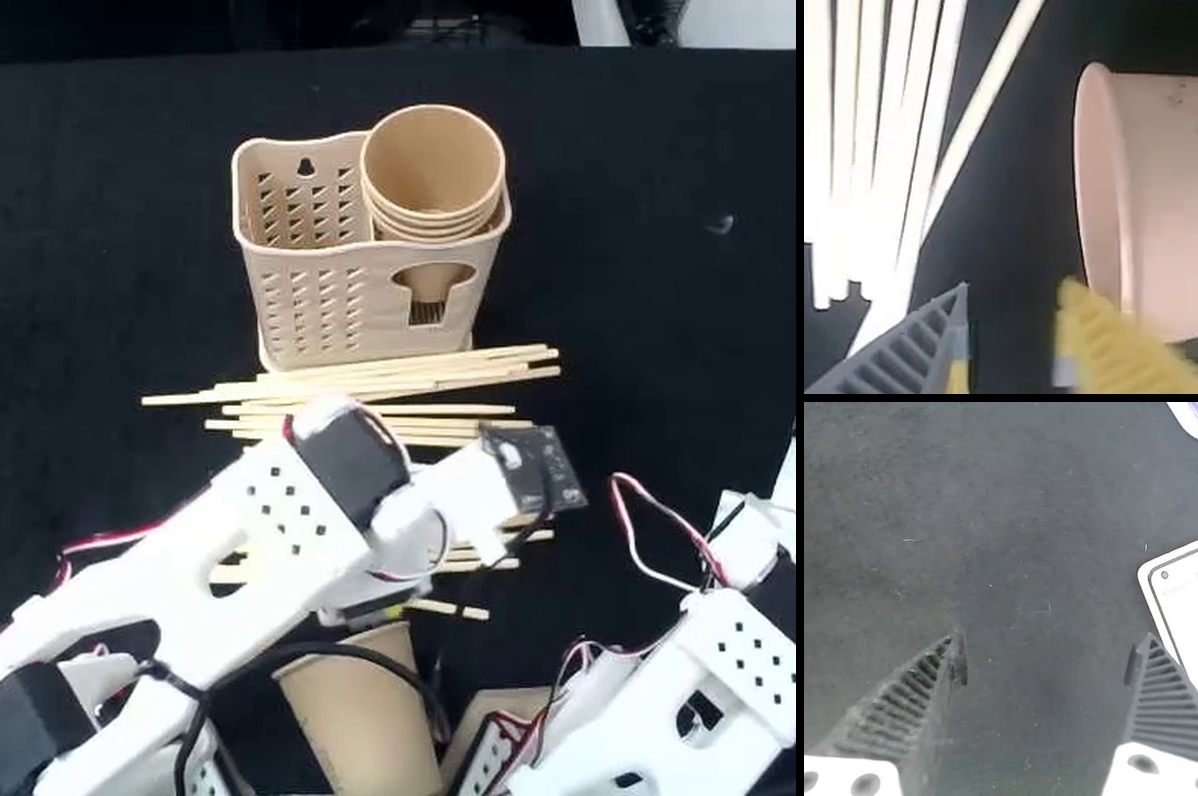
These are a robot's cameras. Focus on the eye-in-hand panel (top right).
[request] Roughly how far is the point at [968, 93] from the point at [1001, 357] in the actual scene? Report lengths in inches.
[reply] 3.8 inches
[request] So how far away from us is the point at [1015, 183] in this picture? Report lengths in inches.
[reply] 8.4 inches
[request] Estimate the real-world distance between the point at [1024, 0] and the point at [1024, 29]. Report lengths in inches.
[reply] 0.3 inches
[request] How much distance separates the camera from the point at [1024, 0]? Report lengths in inches.
[reply] 7.5 inches
[request] Quick one: depth of the point at [837, 252]? Report lengths in inches.
[reply] 8.9 inches
[request] Need to know how much deeper the point at [1001, 357] is than the point at [1024, 29]. Report lengths in inches.
[reply] 1.9 inches
[request] depth from camera for the point at [968, 93]
Report lengths in inches.
[reply] 8.0 inches
